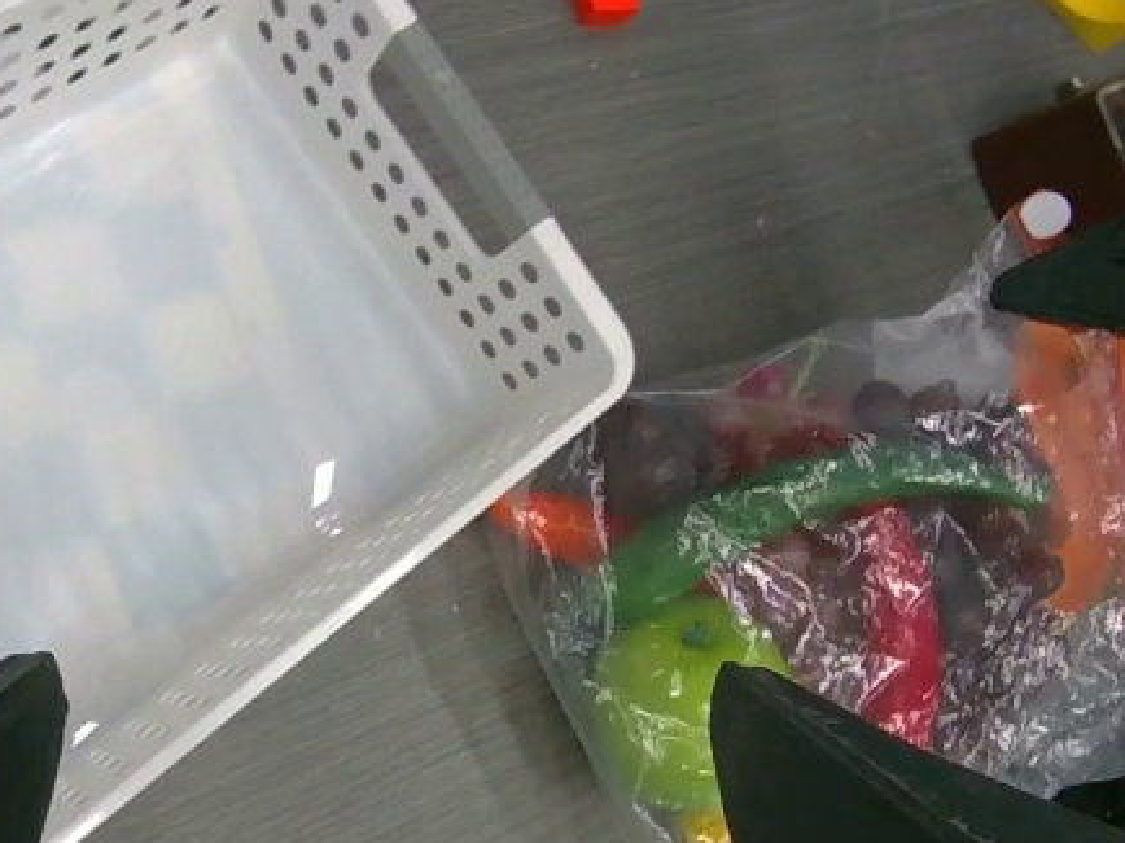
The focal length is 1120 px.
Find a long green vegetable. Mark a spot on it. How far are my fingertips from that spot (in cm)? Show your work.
Where the fingertips would meet: pixel (377, 675), depth ≈ 14.9 cm
Long green vegetable: pixel (695, 540), depth ≈ 40.5 cm
Forward = object depth - fingertip depth = 40.5 - 14.9 = 25.6 cm
Right of the fingertips ≈ 10.9 cm
Down from the fingertips ≈ -1.7 cm
Straight-line distance = √(forward² + right² + down²) = √(25.6² + 10.9² + (-1.7)²) = 27.9 cm
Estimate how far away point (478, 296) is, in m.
0.426
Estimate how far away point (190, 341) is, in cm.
41.9
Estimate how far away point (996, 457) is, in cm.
40.5
